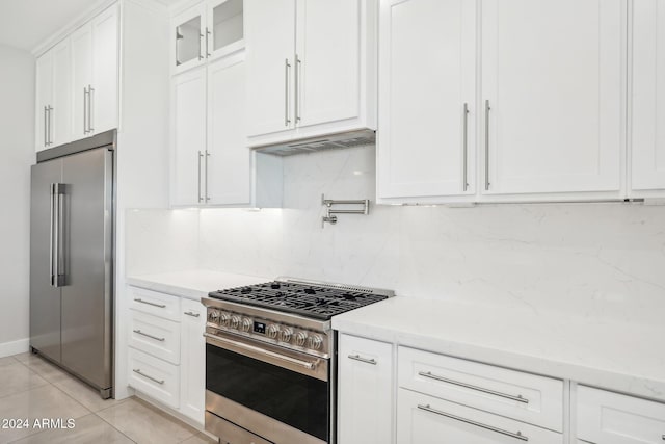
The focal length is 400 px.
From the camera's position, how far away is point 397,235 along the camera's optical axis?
2.32 meters

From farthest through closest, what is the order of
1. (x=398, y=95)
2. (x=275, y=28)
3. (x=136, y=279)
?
(x=136, y=279), (x=275, y=28), (x=398, y=95)

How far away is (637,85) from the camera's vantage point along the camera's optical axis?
1.37 meters

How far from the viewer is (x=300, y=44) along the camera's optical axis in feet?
7.25

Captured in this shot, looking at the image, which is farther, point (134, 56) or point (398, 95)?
point (134, 56)

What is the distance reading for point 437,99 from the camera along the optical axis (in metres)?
1.81

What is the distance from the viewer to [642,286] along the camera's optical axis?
5.41ft

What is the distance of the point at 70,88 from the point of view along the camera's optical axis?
3.51 metres

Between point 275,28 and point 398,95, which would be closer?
point 398,95

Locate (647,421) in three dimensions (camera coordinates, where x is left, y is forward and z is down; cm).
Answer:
(-91, 116, 58)

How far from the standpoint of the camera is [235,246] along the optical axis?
3.19 meters

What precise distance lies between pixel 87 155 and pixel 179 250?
0.99 metres

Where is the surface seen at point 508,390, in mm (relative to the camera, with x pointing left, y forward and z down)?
(-608, 1387, 581)

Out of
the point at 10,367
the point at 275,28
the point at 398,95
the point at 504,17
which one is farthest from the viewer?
the point at 10,367

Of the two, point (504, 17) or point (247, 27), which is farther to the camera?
point (247, 27)

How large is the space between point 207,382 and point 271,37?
2.05 meters

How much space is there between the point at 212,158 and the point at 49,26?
7.00ft

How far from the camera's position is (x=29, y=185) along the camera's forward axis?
13.2 feet

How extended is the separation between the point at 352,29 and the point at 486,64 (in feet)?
2.32

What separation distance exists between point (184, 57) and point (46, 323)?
269cm

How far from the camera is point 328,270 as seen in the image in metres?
2.62

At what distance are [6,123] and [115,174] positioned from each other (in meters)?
1.91

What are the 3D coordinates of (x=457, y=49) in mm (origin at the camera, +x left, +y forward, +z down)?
(-546, 1751, -752)
